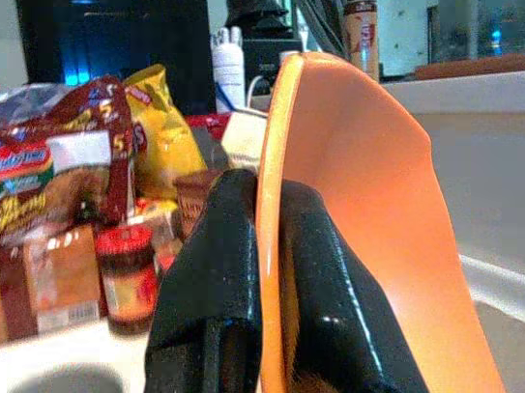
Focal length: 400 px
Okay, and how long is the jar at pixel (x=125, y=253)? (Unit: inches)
4.6
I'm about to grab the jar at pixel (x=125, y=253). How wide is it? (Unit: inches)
2.2
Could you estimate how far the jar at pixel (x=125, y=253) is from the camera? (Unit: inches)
16.4
